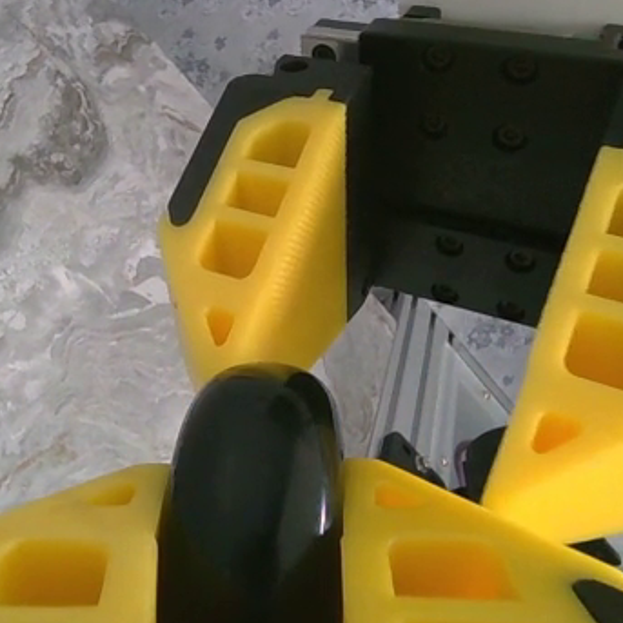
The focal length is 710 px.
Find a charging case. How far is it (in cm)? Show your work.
Position in the image: (253, 518)
Opposite edges: (160, 520), (342, 520)
Size in the image = 342 - 160 = 182 px
Physical size ≈ 1.9 cm
Depth = focal length * physical size / size in the image = 710 * 1.9 / 182 = 7.4 cm
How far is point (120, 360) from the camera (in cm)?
40.5
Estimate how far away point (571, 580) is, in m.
0.063
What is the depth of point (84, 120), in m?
0.497
